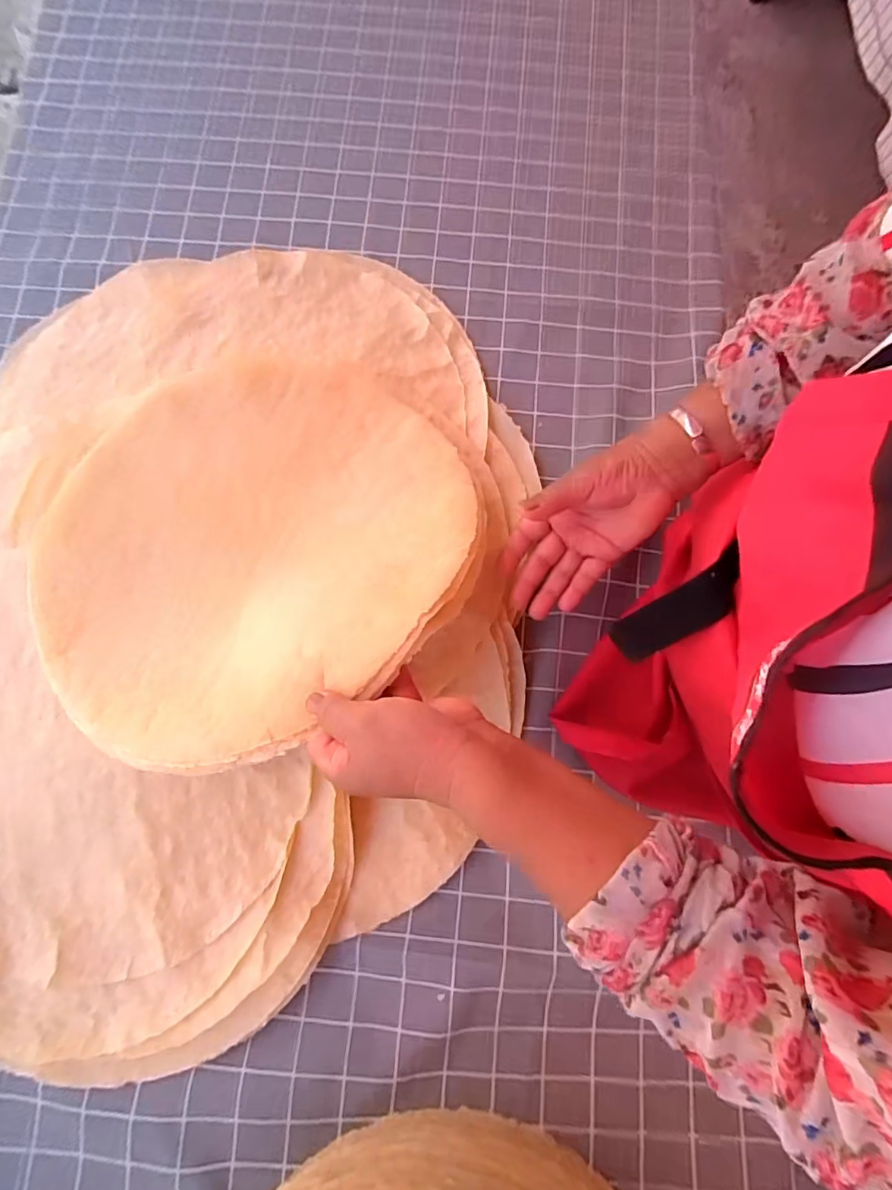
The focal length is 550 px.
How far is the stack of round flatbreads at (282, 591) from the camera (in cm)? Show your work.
Edge pixels: (28, 560), (473, 560)
Actual size ≈ 36.8 cm
Size in pixels = 473 - 28 = 445 px
Depth = focal length * actual size / size in pixels = 550 * 36.8 / 445 = 45.5 cm
